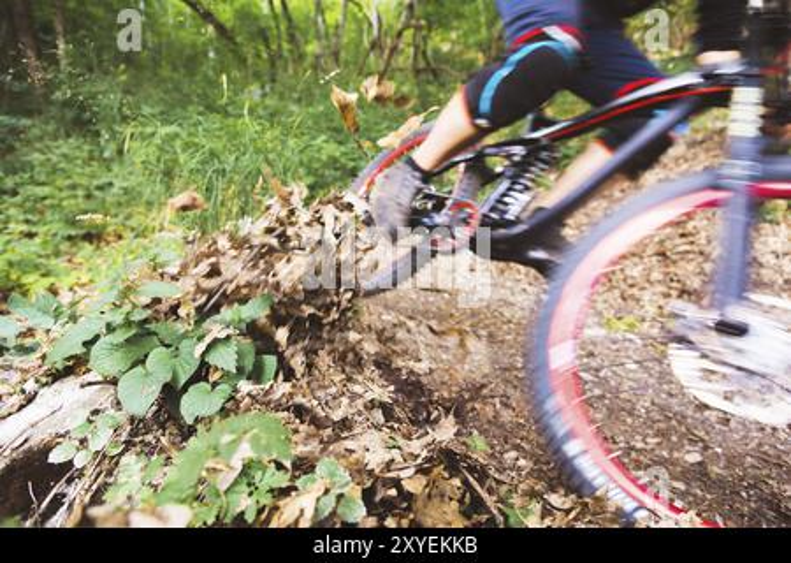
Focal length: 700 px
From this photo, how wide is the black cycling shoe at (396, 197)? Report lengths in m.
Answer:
0.09
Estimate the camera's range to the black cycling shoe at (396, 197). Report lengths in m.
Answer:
1.53
